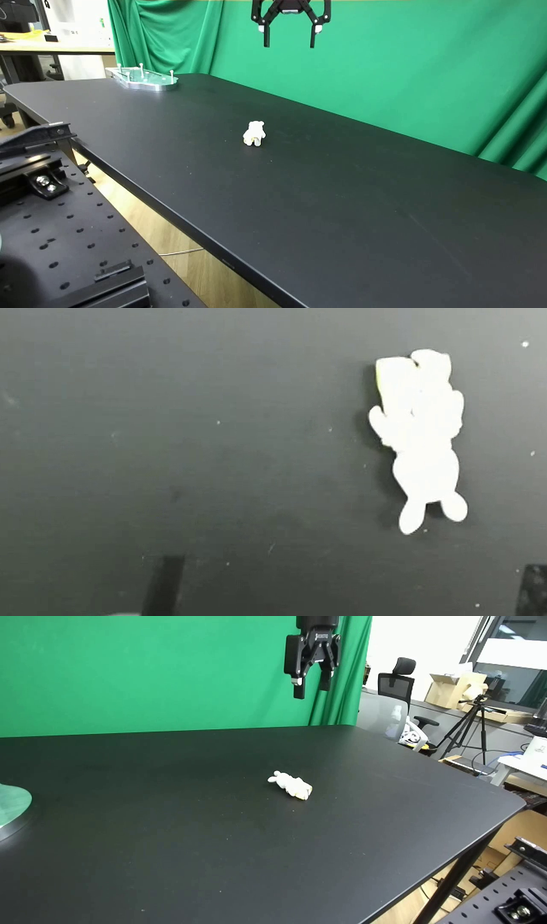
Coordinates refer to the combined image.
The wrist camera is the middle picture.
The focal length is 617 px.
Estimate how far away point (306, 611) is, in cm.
38.8
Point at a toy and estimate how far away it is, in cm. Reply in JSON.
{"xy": [423, 439], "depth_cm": 32.6}
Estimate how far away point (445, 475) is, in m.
0.33
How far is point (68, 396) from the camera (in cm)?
37.5
